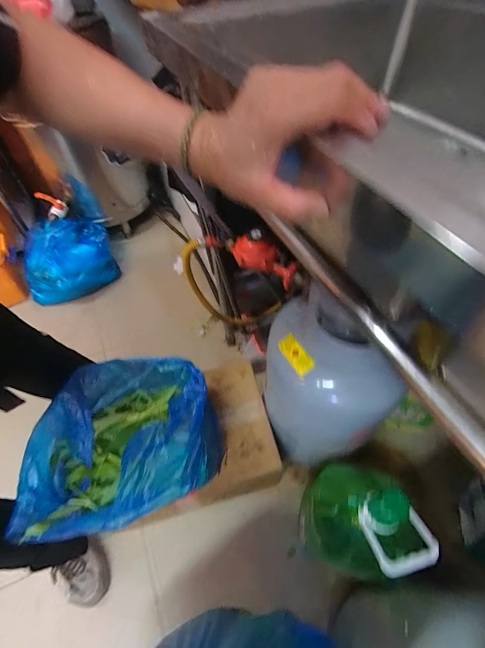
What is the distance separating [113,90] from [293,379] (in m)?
0.51

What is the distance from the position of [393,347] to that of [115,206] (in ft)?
4.33

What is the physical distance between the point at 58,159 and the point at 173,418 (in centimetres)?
115.4

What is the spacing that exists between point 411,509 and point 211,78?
64.7 centimetres

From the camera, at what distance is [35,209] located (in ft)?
4.89

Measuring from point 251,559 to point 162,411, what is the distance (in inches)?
18.85

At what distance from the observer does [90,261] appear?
48.50 inches

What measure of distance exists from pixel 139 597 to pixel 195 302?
925 millimetres

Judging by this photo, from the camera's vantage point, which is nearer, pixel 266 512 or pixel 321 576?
pixel 321 576

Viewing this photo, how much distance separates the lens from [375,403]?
55.7 centimetres

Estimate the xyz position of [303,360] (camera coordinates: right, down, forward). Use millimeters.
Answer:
(108, 63, 554)

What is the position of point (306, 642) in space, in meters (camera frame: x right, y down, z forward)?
(0.096, 0.472, 0.467)

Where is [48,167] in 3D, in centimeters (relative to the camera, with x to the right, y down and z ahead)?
(-74.4, -59.7, 120.4)

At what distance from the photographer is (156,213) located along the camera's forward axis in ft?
4.60

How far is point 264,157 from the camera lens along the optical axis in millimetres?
219

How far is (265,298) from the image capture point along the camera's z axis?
105.9 centimetres

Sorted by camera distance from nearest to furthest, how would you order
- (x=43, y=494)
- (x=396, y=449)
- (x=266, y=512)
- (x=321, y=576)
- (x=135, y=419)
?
(x=43, y=494) < (x=135, y=419) < (x=321, y=576) < (x=266, y=512) < (x=396, y=449)

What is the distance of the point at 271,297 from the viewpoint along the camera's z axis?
3.442 ft

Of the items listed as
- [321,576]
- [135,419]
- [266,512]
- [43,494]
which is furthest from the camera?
[266,512]

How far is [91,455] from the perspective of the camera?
58.8cm

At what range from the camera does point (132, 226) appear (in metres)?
1.43

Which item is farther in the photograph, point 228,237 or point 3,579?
point 3,579

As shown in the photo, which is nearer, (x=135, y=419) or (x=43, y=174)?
(x=135, y=419)
